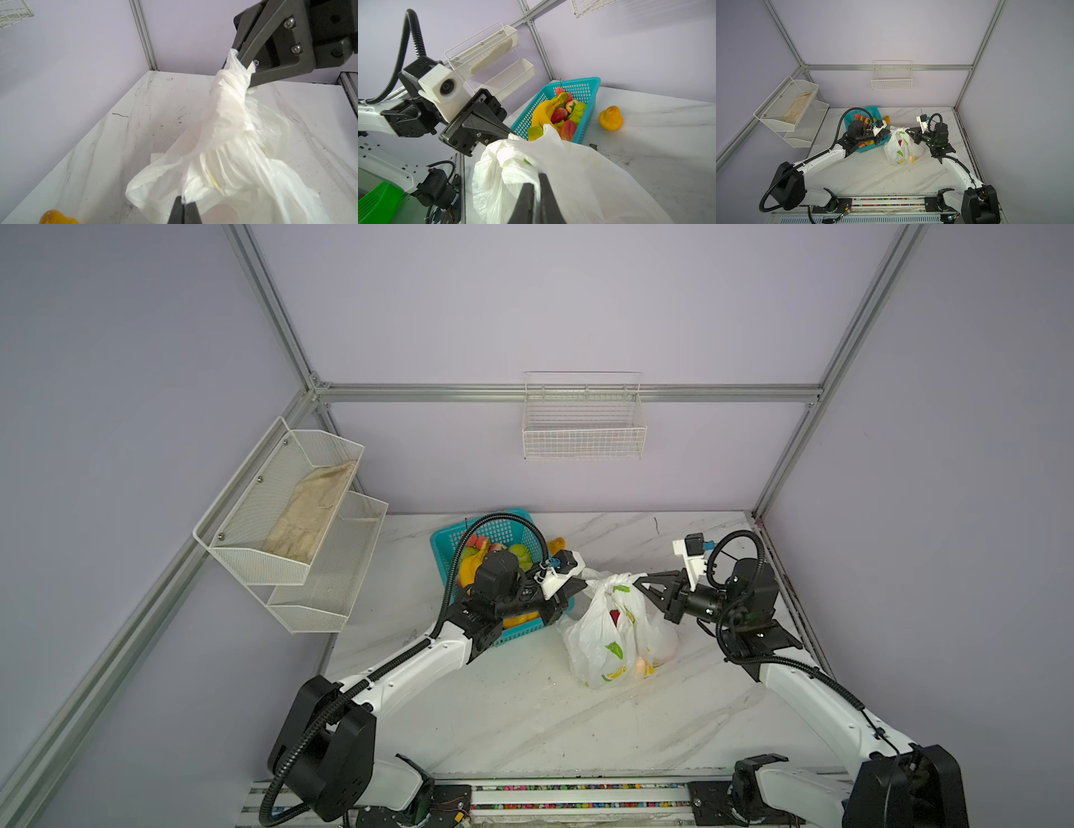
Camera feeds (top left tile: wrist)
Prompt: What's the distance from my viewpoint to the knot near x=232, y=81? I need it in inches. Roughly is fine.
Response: 4 inches

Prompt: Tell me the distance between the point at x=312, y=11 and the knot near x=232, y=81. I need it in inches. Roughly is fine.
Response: 4 inches

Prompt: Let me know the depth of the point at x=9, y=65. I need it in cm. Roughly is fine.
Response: 37 centimetres

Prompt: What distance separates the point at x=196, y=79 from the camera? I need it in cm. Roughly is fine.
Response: 65 centimetres

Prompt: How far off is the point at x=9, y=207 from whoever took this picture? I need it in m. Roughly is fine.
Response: 0.40 metres

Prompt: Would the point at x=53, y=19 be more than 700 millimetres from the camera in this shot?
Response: no

